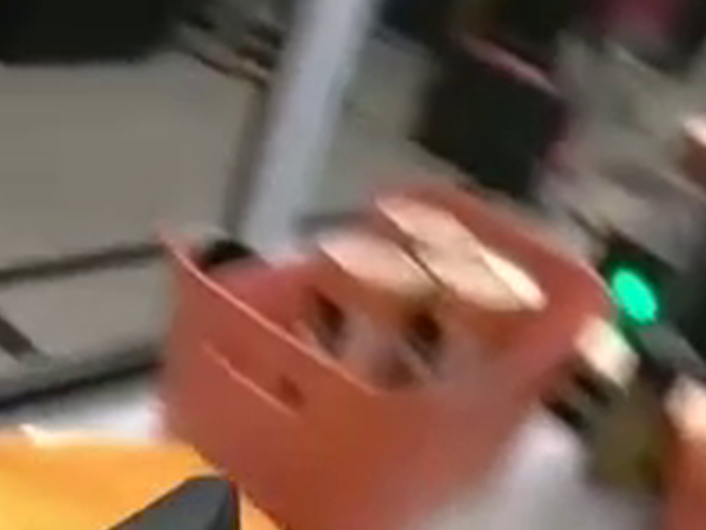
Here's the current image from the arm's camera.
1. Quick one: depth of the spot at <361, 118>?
Approx. 4.293 meters.
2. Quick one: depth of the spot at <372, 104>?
Approx. 4.437 meters.
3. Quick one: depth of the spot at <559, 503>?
Approx. 0.729 meters.
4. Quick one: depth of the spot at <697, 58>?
Approx. 5.248 meters.
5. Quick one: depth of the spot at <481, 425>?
Approx. 0.619 meters.
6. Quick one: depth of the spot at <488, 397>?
Approx. 0.584 meters.
